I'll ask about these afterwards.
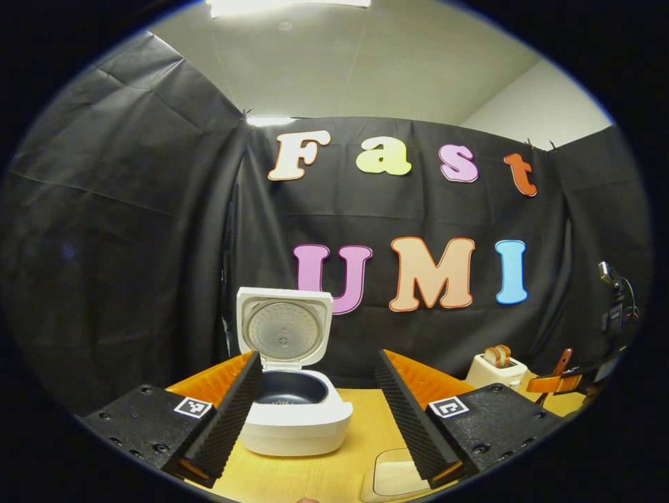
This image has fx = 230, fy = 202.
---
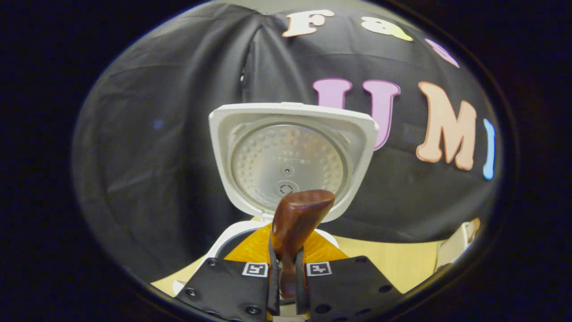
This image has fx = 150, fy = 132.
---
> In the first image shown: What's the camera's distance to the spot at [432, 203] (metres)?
approx. 0.781 m
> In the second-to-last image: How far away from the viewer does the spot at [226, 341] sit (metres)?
approx. 0.768 m
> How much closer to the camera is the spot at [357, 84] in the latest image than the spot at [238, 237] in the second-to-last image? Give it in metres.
0.465 m
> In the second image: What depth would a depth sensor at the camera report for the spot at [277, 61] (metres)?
approx. 0.442 m
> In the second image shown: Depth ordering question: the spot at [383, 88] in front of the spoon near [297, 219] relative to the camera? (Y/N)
N
